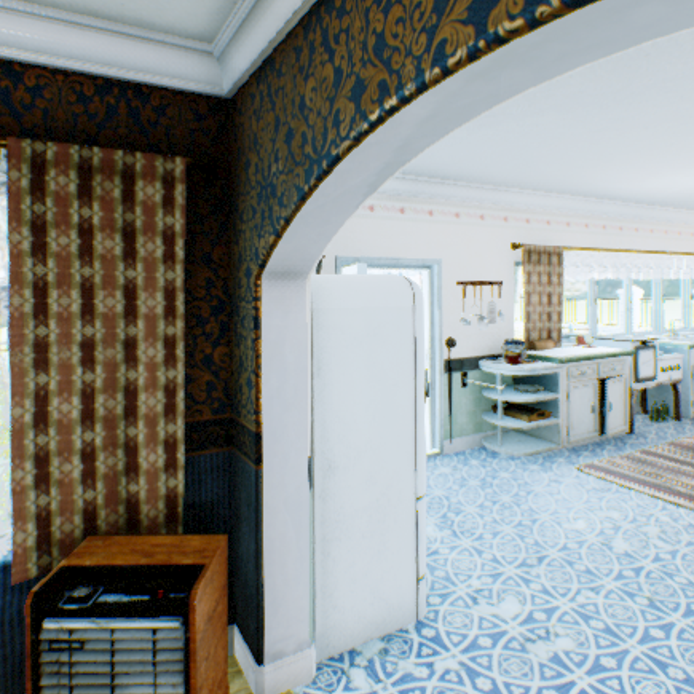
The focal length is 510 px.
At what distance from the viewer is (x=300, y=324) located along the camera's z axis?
2.55 metres

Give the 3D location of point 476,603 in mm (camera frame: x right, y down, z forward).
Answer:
(807, 1565, 3363)

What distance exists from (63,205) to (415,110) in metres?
1.69

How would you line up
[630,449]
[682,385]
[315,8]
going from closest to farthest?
1. [315,8]
2. [630,449]
3. [682,385]

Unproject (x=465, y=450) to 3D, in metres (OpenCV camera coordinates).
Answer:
(1.43, 1.20, 6.30)

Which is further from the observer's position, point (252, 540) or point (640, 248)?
point (640, 248)

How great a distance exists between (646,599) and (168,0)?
13.9 feet

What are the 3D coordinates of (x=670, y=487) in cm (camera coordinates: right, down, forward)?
(312, 131, 505)

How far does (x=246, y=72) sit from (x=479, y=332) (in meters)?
4.68

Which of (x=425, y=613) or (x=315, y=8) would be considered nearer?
(x=315, y=8)

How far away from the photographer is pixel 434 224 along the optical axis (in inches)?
229

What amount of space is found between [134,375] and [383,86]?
1.77 meters

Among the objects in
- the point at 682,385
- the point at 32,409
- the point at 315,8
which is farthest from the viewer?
the point at 682,385

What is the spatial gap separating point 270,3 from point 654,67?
2.22 meters

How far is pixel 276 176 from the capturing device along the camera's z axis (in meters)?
2.10

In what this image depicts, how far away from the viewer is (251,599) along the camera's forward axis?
270 centimetres

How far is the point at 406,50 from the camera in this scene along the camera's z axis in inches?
50.0

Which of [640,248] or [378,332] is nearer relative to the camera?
[378,332]

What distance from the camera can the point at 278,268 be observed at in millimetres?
2401

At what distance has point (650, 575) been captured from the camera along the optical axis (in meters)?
3.64

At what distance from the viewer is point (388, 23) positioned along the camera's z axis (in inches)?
52.3

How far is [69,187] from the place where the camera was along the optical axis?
223 cm

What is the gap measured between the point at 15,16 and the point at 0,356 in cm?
884
